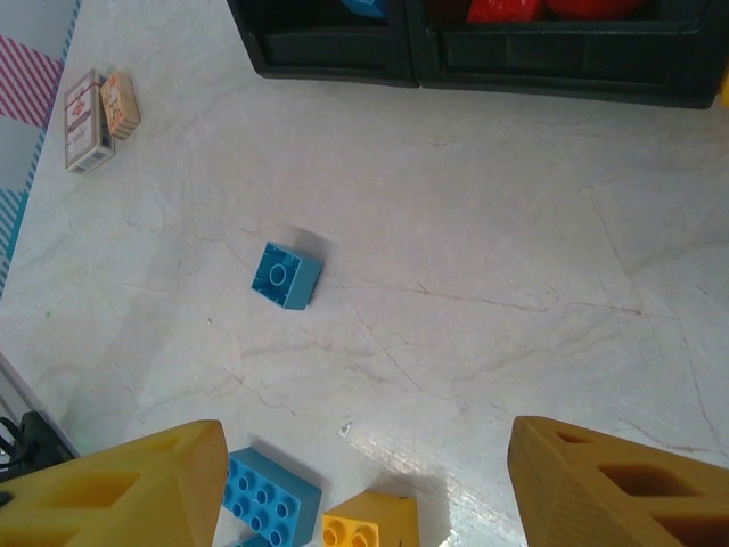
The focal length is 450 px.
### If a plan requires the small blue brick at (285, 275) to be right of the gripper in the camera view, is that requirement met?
no

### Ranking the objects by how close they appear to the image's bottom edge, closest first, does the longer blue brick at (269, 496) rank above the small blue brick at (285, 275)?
yes

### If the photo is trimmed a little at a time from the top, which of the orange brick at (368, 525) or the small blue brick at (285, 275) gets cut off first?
the small blue brick

